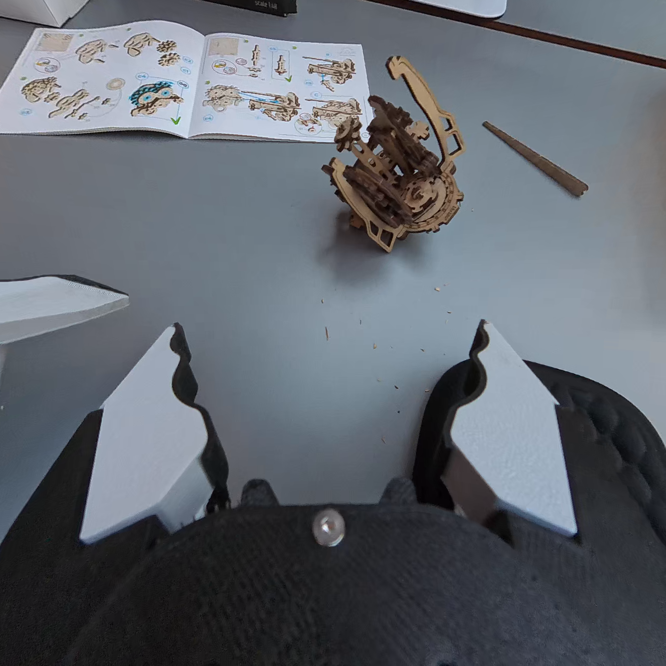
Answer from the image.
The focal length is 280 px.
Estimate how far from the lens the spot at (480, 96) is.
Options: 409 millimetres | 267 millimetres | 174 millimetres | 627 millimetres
267 millimetres
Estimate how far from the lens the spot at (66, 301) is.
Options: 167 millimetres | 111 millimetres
111 millimetres
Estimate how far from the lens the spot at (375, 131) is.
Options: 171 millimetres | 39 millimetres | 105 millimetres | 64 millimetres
171 millimetres
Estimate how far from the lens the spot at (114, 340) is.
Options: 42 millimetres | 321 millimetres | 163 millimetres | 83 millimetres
163 millimetres
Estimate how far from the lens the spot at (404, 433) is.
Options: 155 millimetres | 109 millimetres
155 millimetres
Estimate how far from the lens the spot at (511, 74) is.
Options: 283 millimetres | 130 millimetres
283 millimetres
